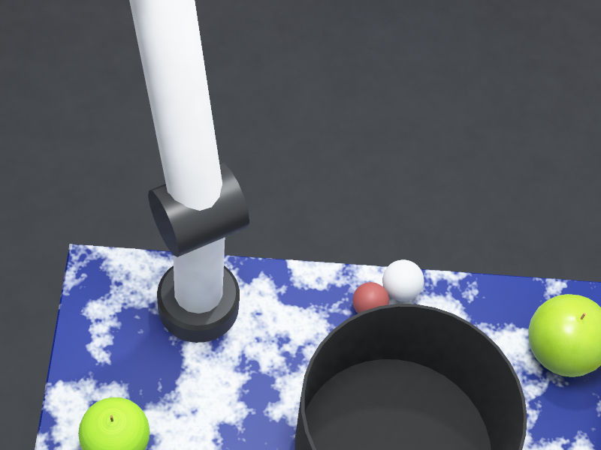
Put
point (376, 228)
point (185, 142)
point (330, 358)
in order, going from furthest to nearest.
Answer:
1. point (376, 228)
2. point (330, 358)
3. point (185, 142)

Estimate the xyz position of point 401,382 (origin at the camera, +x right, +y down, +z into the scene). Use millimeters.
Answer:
(101, 157, 1103)

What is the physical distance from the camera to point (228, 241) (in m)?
2.002

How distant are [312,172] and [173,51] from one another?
1.275 metres

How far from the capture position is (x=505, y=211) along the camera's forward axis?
2085 mm

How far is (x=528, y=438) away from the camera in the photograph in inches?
42.81

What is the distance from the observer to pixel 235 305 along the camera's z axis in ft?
3.611

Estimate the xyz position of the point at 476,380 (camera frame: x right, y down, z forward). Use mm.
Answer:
(170, 150, 1069)

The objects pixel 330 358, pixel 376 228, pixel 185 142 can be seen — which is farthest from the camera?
pixel 376 228

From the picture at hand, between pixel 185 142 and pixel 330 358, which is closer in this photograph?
pixel 185 142

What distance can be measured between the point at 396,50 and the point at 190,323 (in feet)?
4.277

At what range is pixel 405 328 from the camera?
3.476ft

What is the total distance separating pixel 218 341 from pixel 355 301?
0.144 meters

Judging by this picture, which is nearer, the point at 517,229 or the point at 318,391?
the point at 318,391

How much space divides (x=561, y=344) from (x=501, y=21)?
138.5cm

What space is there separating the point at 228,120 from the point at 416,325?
1159 millimetres

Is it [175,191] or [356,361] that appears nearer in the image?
[175,191]

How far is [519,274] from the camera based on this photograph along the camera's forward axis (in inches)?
79.32

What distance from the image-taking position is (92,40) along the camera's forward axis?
2.219 metres

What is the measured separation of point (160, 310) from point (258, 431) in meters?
0.154

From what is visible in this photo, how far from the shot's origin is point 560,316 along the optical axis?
3.536 ft

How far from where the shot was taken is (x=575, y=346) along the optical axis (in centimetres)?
106.7

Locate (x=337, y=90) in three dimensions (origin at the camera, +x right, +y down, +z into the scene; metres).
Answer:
(0.074, -0.268, 2.202)
